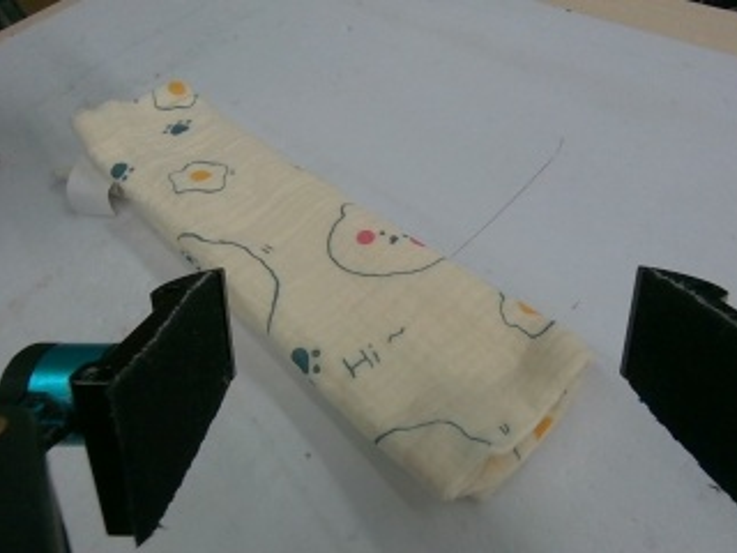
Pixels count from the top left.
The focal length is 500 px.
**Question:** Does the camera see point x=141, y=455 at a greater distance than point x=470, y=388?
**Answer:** no

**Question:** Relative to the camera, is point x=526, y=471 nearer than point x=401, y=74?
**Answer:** yes

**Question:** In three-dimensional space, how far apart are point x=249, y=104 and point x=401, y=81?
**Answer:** Point x=249, y=104 and point x=401, y=81 are 98 mm apart.

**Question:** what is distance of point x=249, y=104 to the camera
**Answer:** The z-distance from the camera to point x=249, y=104 is 321 mm.

